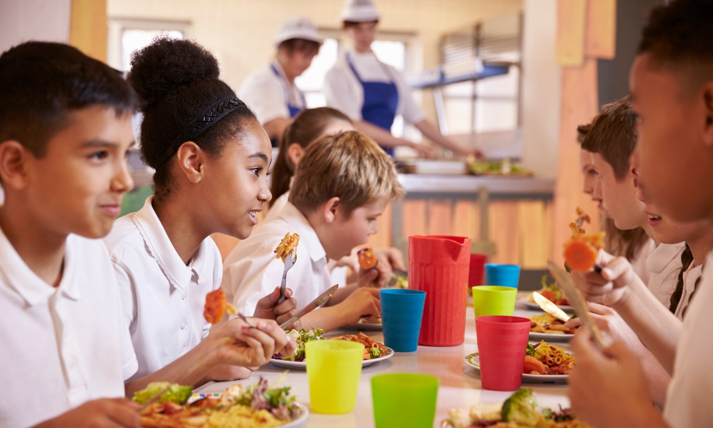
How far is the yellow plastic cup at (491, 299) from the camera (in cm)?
167.3
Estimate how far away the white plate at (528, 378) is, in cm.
127.1
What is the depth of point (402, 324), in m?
1.525
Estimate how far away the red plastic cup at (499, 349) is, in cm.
120.4
